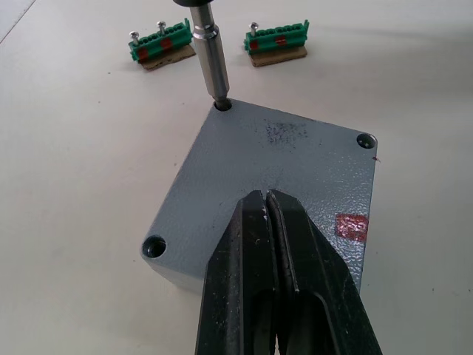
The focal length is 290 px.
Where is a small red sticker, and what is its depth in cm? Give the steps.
Location: (350, 226)
Endpoints: (335, 226), (367, 228)
Apparent size = √((367 − 335)² + (228 − 226)²) = 32 px
Actual size ≈ 1.1 cm
Distance = focal length × actual size / apparent size = 290 × 1.1 / 32 = 10.0 cm
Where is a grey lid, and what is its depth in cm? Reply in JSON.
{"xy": [288, 164], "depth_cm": 11.3}
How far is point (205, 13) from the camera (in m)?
0.096
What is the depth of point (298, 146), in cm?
11.7
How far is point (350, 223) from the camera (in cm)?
10.1
